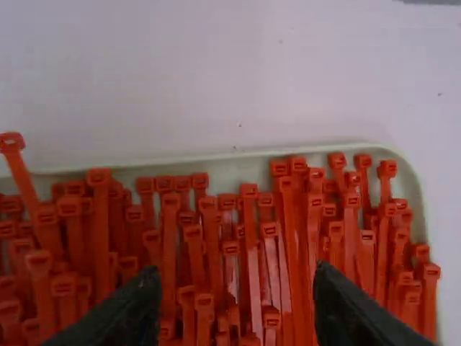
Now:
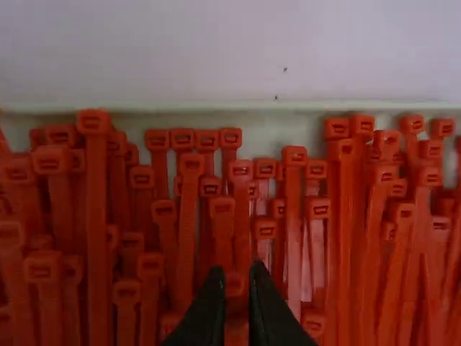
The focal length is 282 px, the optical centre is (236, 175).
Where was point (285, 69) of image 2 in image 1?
[240, 125]
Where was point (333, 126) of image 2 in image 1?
[275, 167]
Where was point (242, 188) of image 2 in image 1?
[210, 218]
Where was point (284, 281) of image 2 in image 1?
[248, 288]
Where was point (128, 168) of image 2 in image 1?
[124, 208]
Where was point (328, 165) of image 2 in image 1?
[274, 196]
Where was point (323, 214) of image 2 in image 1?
[273, 233]
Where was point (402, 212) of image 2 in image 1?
[332, 228]
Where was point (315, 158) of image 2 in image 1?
[265, 192]
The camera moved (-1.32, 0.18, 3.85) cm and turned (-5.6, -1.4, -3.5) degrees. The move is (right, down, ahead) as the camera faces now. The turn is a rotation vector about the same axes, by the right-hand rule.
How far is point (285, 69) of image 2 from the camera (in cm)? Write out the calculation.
Match in image 1: (240, 125)
Lens distortion: small
Without the rotation = (240, 125) rotated by (5.6, 1.4, 3.5) degrees = (251, 97)
Shift in x = 251 − 285 = -34 px
Pixels from centre = 251 − 236 = 15 px
Depth = (focal length × move right − pixels from centre × move ahead) / shift = (282 × (-1.32) − 15 × 3.85) / (-34) = (-372.24 − 57.75) / (-34) = -429.99 / (-34) = 12.6 cm
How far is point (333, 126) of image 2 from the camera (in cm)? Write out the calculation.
Match in image 1: (275, 167)
Lens distortion: small
Without the rotation = (275, 167) rotated by (5.6, 1.4, 3.5) degrees = (284, 142)
Shift in x = 284 − 333 = -49 px
Pixels from centre = 284 − 236 = 48 px
Depth = (focal length × move right − pixels from centre × move ahead) / shift = (282 × (-1.32) − 48 × 3.85) / (-49) = (-372.24 − 184.8) / (-49) = -557.04 / (-49) = 11.4 cm
